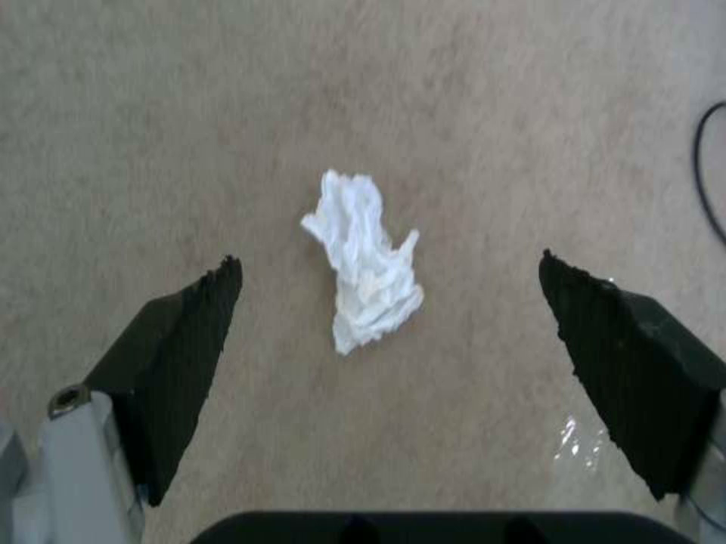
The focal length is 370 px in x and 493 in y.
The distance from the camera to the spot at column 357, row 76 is 14 inches.
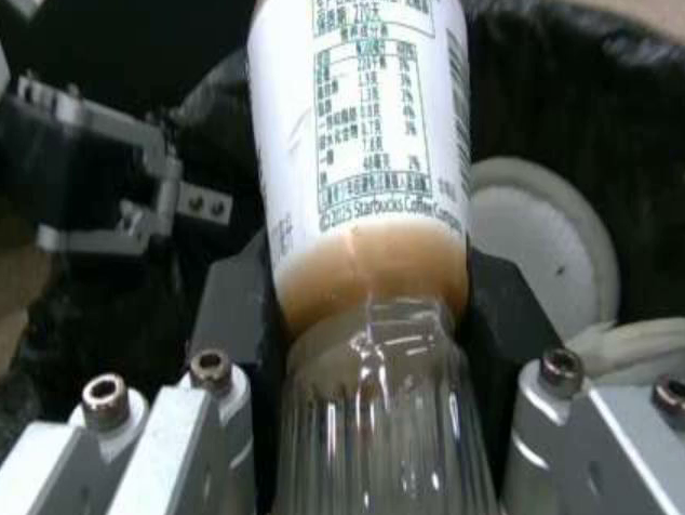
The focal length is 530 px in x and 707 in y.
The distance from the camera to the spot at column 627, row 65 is 6 inches.
